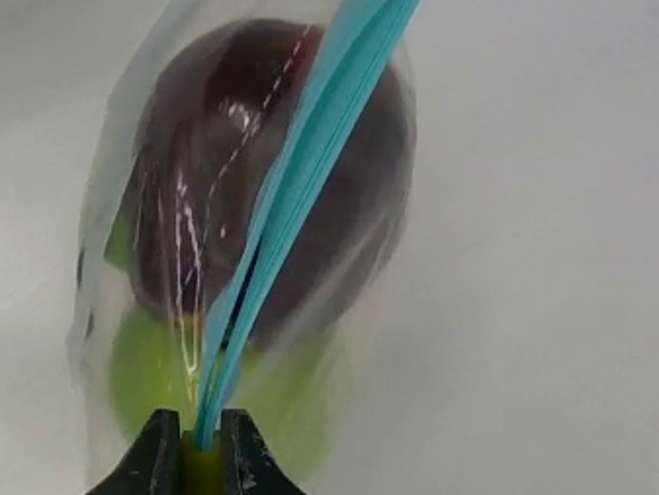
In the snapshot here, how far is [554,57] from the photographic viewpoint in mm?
548

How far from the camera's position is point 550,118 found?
528 millimetres

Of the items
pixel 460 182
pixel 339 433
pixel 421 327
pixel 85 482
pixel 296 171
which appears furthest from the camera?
pixel 460 182

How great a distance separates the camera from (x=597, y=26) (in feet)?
1.850

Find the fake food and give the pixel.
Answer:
(270,167)

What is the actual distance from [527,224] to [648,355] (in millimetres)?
103

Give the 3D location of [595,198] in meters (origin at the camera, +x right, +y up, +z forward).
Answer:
(0.163, 0.029, 0.507)

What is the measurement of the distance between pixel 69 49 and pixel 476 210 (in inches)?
11.14

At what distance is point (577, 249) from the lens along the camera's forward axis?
1.609 ft

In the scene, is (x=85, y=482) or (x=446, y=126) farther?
(x=446, y=126)

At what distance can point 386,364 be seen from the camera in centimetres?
44.3

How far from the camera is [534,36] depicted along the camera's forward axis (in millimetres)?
554

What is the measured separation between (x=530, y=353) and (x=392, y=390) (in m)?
0.085

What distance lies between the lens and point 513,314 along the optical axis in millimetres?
467

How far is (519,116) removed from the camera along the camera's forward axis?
1.723 feet

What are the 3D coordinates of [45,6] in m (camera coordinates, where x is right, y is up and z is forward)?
(-0.192, 0.164, 0.514)

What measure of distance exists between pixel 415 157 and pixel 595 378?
170mm

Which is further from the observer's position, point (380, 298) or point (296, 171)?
point (380, 298)
